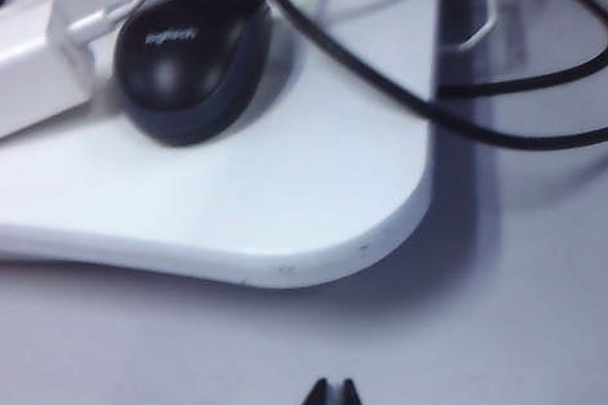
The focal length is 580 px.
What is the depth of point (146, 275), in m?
0.253
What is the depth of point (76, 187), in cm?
22.2
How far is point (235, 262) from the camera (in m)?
0.189
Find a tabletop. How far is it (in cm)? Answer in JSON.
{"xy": [584, 305], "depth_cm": 22.8}
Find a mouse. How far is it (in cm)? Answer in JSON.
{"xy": [192, 60], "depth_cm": 22.7}
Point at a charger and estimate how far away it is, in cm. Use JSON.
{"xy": [30, 63], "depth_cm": 22.7}
